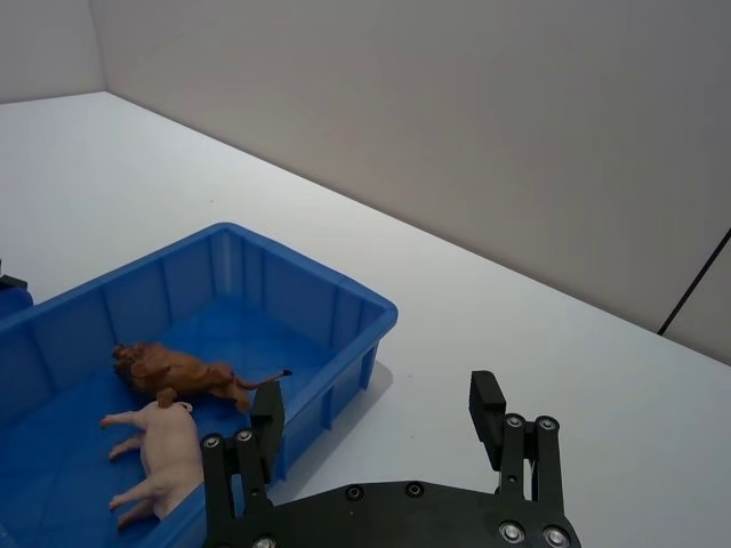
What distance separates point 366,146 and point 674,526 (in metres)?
0.472

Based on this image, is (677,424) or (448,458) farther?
(677,424)

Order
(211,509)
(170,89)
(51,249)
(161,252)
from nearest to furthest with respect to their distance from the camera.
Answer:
(211,509)
(161,252)
(51,249)
(170,89)

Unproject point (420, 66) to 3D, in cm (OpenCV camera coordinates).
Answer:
(6.2, -22.6, 48.5)

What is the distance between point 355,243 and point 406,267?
6.8cm

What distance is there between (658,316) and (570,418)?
0.187 meters

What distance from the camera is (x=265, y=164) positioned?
2.177 ft

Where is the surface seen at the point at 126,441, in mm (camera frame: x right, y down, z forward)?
(-147, 103, 276)

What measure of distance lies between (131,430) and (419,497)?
244 millimetres

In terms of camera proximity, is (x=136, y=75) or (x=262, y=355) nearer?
(x=262, y=355)

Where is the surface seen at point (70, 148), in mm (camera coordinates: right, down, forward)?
(-406, -175, 618)

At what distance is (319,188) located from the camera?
62.1 cm

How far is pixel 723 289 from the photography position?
409mm

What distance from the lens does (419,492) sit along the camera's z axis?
0.118m

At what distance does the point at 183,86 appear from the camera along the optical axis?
711 mm

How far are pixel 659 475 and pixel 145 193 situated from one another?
0.584 m

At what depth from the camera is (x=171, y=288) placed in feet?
1.165

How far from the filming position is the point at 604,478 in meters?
0.309

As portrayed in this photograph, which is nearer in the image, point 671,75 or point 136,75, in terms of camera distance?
point 671,75

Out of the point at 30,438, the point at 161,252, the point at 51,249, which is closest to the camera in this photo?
the point at 30,438

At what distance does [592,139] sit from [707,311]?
19.7 cm

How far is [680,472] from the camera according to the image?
32.1 centimetres

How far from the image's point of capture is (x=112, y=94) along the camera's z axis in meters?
0.824
